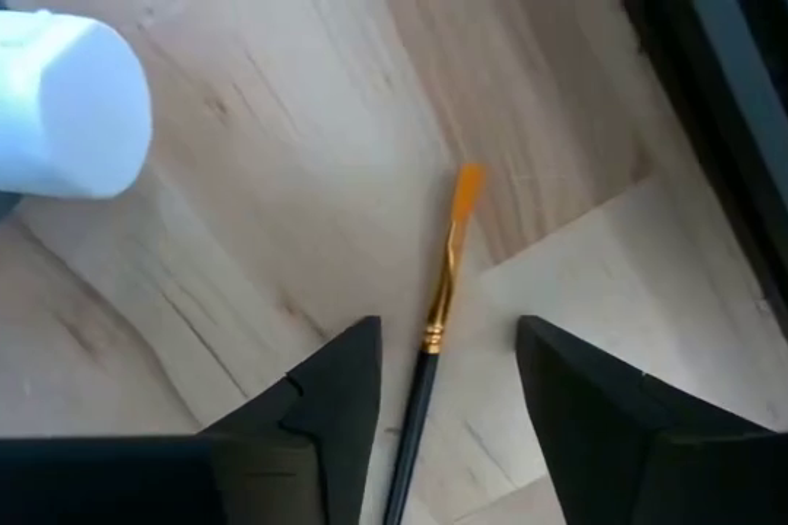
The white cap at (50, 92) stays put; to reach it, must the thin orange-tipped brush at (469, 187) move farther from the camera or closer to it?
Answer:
Closer
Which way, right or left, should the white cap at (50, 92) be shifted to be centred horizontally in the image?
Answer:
Right
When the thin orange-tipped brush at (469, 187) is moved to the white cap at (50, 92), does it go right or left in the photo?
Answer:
Left
